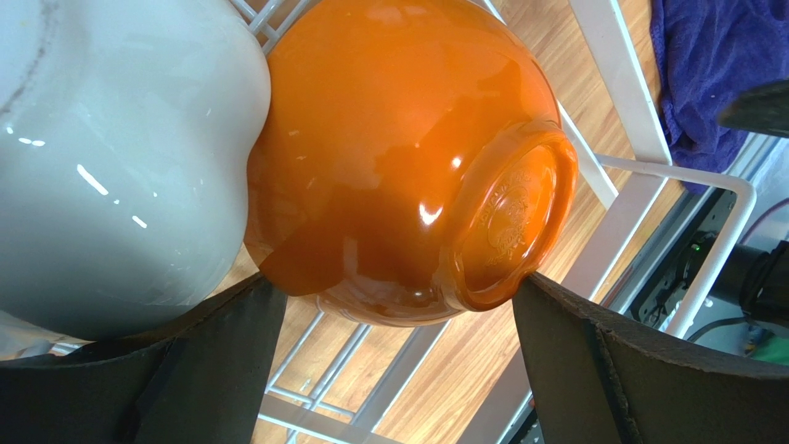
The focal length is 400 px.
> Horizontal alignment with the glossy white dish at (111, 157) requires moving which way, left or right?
I'd say left.
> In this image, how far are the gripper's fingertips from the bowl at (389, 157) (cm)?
Something like 6.8 centimetres.
